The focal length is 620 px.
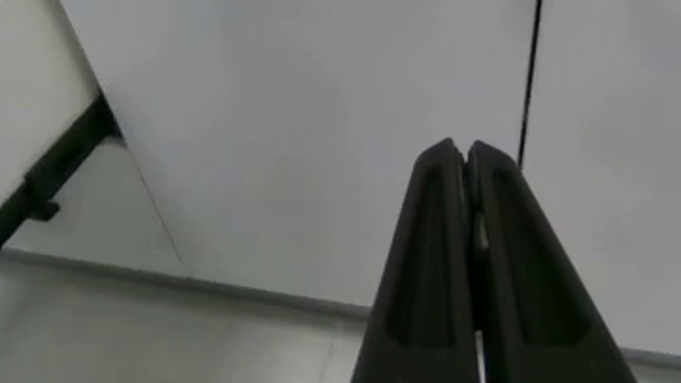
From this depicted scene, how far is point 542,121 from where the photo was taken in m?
0.458

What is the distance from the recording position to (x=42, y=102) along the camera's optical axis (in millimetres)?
562

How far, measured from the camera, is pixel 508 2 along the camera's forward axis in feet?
1.311

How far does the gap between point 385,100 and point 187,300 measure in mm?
516

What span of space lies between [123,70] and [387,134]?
0.241 m

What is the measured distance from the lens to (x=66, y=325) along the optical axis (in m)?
0.893

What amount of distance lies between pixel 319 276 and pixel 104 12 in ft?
1.116

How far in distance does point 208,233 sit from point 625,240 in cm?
43.7

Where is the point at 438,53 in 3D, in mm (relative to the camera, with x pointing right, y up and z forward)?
(73, 101, 446)

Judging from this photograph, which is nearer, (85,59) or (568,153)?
(568,153)

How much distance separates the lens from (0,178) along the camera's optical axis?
534mm

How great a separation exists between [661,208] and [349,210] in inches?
11.13

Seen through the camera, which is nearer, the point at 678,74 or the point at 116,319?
the point at 678,74

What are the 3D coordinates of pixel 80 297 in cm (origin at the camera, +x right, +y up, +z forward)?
(-36.0, -14.8, 92.0)

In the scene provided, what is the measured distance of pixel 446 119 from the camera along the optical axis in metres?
0.486

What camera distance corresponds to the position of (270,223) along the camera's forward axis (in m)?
0.657

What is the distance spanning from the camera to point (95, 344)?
867 mm

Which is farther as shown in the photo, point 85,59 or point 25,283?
point 25,283

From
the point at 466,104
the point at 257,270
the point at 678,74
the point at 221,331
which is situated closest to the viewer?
the point at 678,74

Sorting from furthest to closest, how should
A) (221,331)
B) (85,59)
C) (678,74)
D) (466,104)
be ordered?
(221,331) → (85,59) → (466,104) → (678,74)

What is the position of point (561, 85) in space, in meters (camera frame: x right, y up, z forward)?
(0.161, 0.077, 0.430)

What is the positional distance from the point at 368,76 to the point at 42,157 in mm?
298

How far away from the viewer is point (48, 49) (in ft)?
1.827
